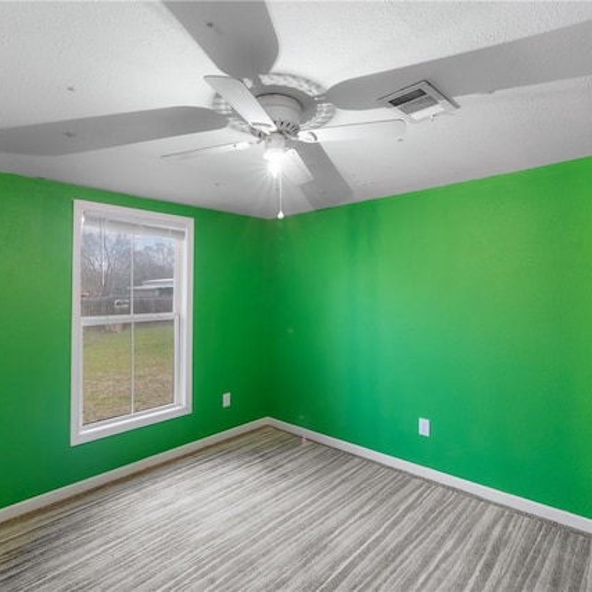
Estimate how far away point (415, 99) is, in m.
1.596
